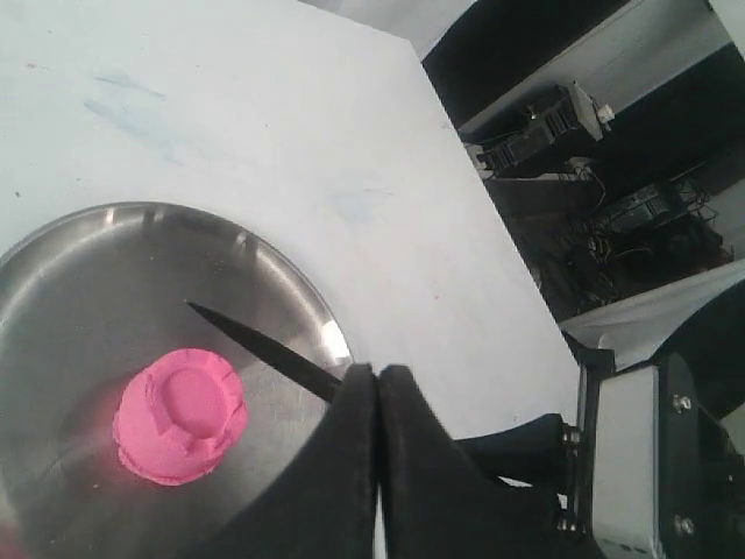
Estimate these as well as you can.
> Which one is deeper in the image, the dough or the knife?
The knife.
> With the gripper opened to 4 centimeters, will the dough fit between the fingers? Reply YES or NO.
NO.
